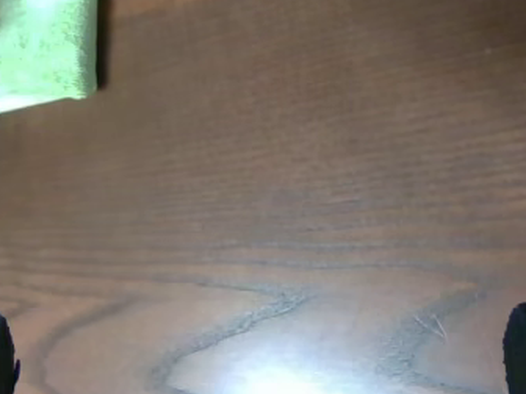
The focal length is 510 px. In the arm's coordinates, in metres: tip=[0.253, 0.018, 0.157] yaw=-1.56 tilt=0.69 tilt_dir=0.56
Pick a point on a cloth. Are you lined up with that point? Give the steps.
Cloth: at (7, 57)
Where the gripper would land if lowered straight down: (386, 279)
Offset right in the picture ~ -0.237 m
Offset up in the picture ~ 0.138 m
Picture right, in the arm's axes = (cos(yaw), sin(yaw)) = (cos(-1.56), sin(-1.56)) = (0.011, -1.000)
Picture up, in the arm's axes = (-sin(yaw), cos(yaw)) = (1.000, 0.011)
Move = offset right * picture right + offset up * picture up = -0.237 * (0.011, -1.000) + 0.138 * (1.000, 0.011) = (0.135, 0.239) m
Target = tip + move = (0.253, 0.018) + (0.135, 0.239) = (0.388, 0.257) m
Distance to move = sqrt(0.135**2 + 0.239**2) = 0.274 m
Lined up (within 0.02 m)? 0.274 >= 0.02, so no
